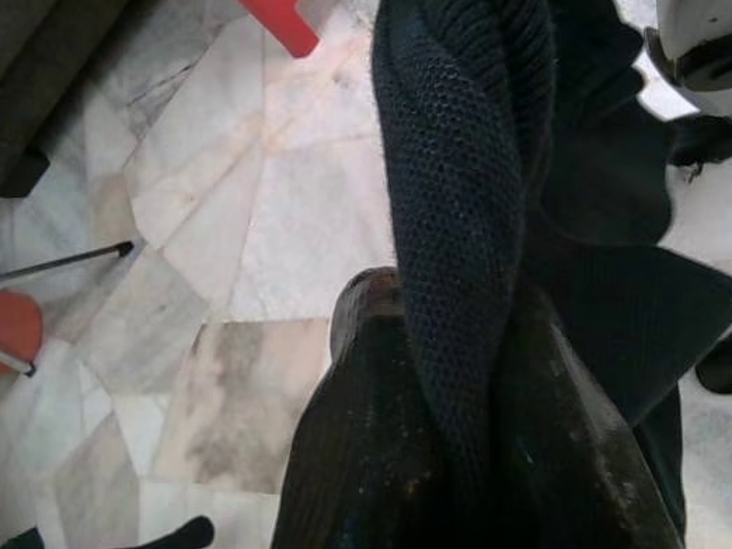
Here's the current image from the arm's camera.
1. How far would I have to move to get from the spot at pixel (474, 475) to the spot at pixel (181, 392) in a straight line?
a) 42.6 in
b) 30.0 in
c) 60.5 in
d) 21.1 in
a) 42.6 in
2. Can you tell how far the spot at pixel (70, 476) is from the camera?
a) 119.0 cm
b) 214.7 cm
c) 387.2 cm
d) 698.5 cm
a) 119.0 cm
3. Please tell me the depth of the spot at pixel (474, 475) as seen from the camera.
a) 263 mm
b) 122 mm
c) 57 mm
c) 57 mm
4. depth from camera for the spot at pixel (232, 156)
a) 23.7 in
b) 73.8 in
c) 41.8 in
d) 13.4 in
c) 41.8 in
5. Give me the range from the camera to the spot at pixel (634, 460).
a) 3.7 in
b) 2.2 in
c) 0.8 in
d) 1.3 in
b) 2.2 in
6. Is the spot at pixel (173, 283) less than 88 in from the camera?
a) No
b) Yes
b) Yes
